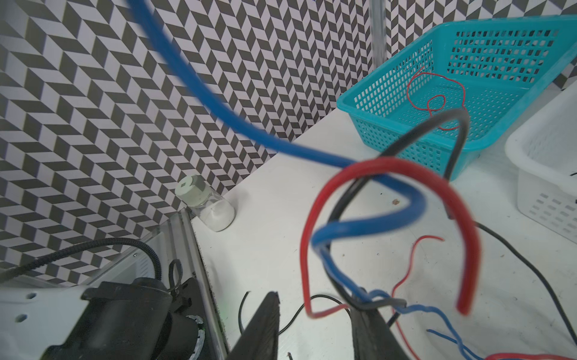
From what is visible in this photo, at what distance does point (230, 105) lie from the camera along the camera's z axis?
1.619ft

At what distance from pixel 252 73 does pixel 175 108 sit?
0.19m

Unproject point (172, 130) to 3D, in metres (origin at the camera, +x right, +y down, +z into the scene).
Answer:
(-0.291, -0.115, 0.449)

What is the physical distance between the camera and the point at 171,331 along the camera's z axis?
246 mm

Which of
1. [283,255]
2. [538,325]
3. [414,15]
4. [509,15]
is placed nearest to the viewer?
[538,325]

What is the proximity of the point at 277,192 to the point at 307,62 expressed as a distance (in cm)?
35.1

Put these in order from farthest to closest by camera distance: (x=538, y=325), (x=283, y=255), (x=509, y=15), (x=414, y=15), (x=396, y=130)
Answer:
1. (x=414, y=15)
2. (x=509, y=15)
3. (x=283, y=255)
4. (x=396, y=130)
5. (x=538, y=325)

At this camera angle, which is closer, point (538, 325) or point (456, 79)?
point (538, 325)

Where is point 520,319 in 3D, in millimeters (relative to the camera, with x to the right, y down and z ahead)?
(223, 129, 203)

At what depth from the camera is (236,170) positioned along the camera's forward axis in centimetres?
57.9

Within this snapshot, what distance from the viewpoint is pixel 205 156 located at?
513 mm

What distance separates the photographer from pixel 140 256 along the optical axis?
1.525 ft

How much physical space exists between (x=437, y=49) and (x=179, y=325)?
2.407 ft

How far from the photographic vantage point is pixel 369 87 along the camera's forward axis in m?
0.45

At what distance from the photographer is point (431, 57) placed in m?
0.50

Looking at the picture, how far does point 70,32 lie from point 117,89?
83 mm

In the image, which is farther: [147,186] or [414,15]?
[414,15]

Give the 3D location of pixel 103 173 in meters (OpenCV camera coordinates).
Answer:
(-0.414, -0.023, 0.417)

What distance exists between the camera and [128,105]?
0.39 metres

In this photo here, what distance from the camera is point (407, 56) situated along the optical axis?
1.506ft

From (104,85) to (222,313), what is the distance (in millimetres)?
434

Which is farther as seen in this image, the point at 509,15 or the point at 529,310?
the point at 509,15
